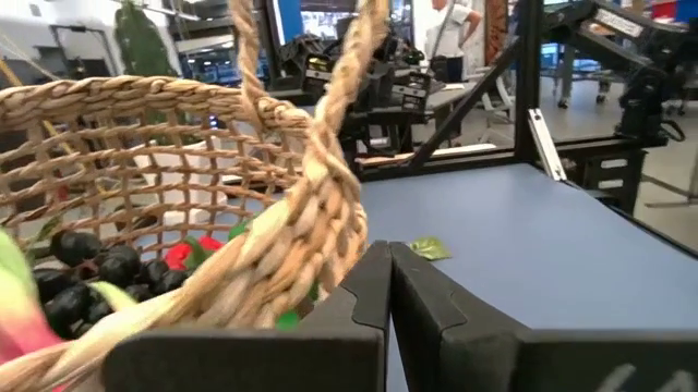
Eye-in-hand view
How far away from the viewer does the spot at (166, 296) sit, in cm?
Maybe 7.8 cm.
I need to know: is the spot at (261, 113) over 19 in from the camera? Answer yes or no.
No
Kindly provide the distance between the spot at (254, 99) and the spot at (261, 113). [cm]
About 1.0 cm.
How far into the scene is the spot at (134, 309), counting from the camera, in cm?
Close to 7.4 cm.
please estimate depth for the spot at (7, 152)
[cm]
The spot at (7, 152) sits about 23.9 cm away.
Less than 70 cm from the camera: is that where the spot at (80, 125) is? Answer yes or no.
Yes
